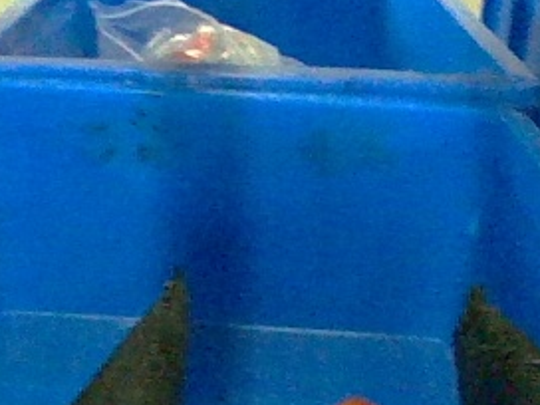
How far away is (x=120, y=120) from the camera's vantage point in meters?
0.447

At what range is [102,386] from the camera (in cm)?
8.3

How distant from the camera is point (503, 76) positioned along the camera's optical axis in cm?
48.3

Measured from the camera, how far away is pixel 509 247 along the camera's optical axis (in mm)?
422

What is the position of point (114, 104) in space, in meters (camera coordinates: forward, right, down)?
(0.443, -0.088, -0.055)

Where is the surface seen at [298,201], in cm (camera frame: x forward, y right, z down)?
(47.1, 1.6, -0.1)

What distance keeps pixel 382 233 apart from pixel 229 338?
0.113 m

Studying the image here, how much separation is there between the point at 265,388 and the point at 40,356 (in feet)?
0.433

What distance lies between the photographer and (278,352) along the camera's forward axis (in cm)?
48.7

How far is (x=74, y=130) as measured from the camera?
1.471ft

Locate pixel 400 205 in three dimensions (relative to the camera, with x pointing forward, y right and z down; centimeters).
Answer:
(47.2, 7.5, 0.1)

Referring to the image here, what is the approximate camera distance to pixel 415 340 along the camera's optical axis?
50.6 centimetres

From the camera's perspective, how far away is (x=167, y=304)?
9.5 cm

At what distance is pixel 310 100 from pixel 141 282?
0.154 metres

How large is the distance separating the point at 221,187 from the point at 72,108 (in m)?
0.097

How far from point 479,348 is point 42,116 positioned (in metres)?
0.388

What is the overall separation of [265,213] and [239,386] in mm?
99

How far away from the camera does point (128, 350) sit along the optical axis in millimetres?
88
